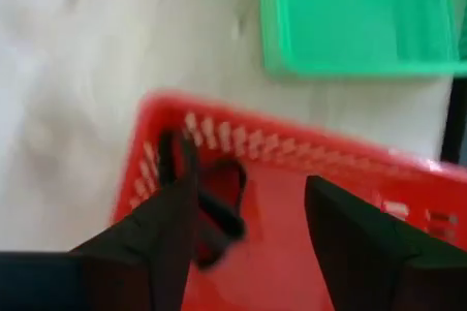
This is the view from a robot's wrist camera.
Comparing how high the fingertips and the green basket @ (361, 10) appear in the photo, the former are lower.
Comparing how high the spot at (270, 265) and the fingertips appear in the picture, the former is lower.
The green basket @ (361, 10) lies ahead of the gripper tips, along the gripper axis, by 12 centimeters.
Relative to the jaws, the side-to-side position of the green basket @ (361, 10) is 8 centimeters to the right.
